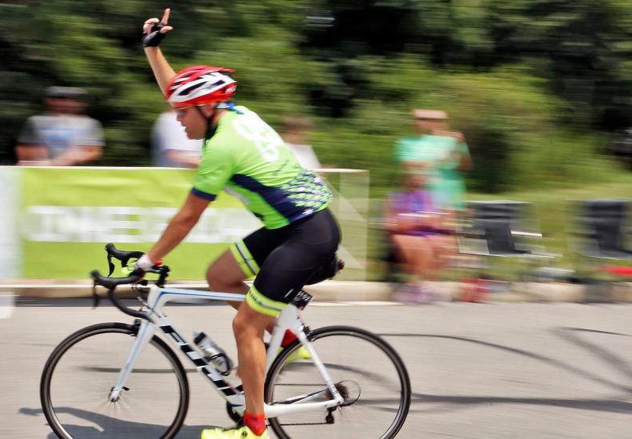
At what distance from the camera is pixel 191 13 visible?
12.0 m

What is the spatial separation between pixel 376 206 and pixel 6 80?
5673 mm

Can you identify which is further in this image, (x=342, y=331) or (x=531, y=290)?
(x=531, y=290)

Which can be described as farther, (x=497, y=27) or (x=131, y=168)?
(x=497, y=27)

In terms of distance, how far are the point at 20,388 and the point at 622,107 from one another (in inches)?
442

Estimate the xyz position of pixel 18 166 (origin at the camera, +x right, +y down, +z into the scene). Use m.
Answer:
(-2.54, -0.45, 7.97)

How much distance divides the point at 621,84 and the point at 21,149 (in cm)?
937

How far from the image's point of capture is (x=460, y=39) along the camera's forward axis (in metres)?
13.7

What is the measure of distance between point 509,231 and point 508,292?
0.57m

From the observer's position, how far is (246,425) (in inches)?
189

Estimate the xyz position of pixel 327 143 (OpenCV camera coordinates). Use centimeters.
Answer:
(14, -97, 1196)

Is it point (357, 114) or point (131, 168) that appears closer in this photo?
point (131, 168)

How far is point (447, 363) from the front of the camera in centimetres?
677

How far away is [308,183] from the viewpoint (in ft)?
15.5

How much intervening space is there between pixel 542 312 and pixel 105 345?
462cm

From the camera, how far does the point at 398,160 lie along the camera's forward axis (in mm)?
8934

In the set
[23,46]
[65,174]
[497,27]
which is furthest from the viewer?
[497,27]

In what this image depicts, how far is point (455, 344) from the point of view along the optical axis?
23.6 feet

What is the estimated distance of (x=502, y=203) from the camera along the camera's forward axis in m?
8.89

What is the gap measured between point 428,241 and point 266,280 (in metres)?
4.03

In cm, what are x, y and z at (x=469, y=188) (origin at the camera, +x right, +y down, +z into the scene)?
(184, -38, 1128)

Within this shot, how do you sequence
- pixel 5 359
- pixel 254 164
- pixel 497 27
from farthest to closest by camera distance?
pixel 497 27, pixel 5 359, pixel 254 164

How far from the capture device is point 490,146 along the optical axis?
11.9m
